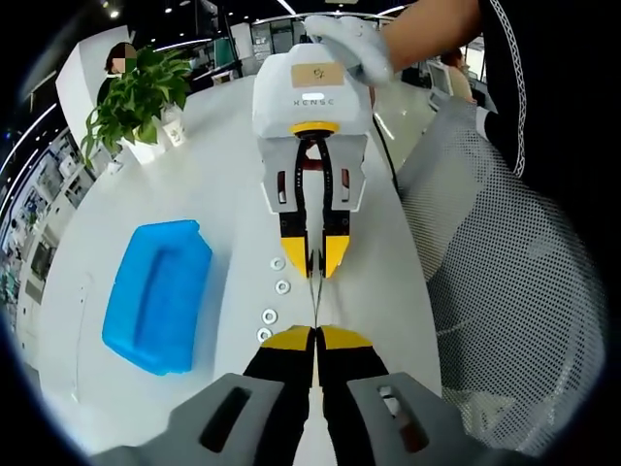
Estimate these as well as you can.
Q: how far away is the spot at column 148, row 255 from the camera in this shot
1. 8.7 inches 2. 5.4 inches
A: 1
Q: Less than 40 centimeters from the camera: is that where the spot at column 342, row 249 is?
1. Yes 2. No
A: 1
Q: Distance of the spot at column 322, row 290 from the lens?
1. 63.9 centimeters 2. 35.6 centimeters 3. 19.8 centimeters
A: 3
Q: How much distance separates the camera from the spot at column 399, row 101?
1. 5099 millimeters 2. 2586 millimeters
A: 2
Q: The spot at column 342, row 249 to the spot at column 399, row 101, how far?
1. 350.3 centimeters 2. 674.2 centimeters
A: 1
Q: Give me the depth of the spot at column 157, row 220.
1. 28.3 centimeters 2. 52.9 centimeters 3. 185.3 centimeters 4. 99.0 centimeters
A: 1
